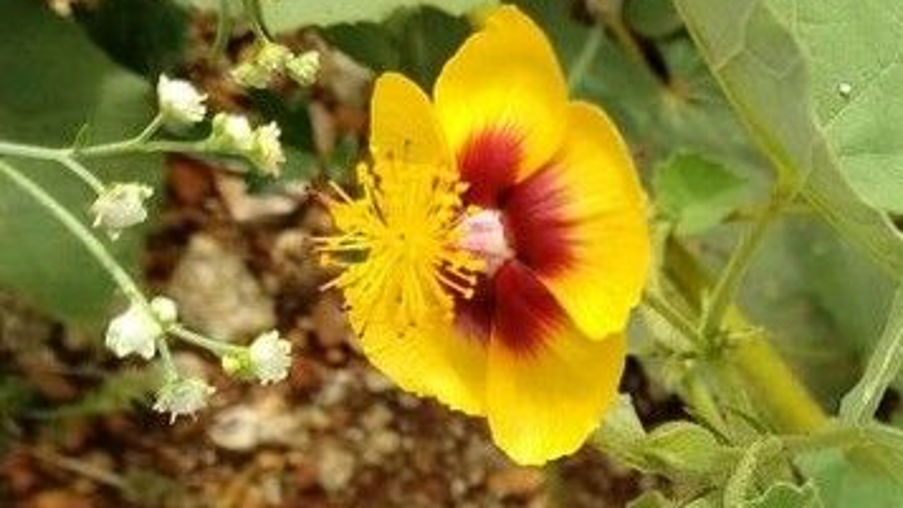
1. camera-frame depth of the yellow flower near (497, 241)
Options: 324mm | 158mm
324mm
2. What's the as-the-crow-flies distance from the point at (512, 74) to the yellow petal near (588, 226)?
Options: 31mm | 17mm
17mm
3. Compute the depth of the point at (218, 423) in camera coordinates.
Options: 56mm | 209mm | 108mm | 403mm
403mm
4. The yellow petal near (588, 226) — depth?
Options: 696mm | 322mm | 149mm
322mm
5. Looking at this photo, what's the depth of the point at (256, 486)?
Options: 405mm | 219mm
405mm
